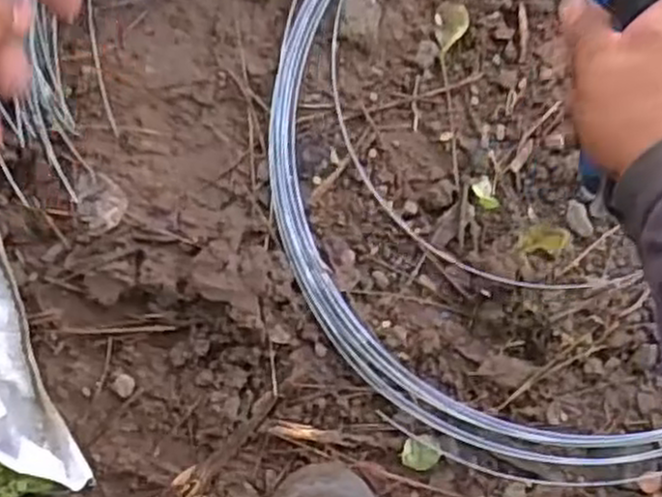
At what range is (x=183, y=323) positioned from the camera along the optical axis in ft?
1.921

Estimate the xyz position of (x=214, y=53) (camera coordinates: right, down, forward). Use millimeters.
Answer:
(-87, -142, 610)

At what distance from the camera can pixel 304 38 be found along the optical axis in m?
0.607

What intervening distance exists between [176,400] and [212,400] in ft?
0.107

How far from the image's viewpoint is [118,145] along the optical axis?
0.593 meters

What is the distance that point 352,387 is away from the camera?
58.4cm

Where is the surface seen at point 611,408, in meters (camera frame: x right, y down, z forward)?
(0.222, 0.128, 0.583)

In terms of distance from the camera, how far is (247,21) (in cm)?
61.4

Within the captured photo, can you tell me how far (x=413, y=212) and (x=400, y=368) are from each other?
0.407 feet

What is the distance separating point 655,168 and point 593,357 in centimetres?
27.1

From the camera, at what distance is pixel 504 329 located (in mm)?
590

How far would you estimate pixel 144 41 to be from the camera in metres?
0.603

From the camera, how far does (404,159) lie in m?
0.616

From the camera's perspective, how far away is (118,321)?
590mm

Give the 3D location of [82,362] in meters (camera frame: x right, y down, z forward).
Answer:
(-0.190, 0.090, 0.586)

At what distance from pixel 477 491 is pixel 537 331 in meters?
0.133
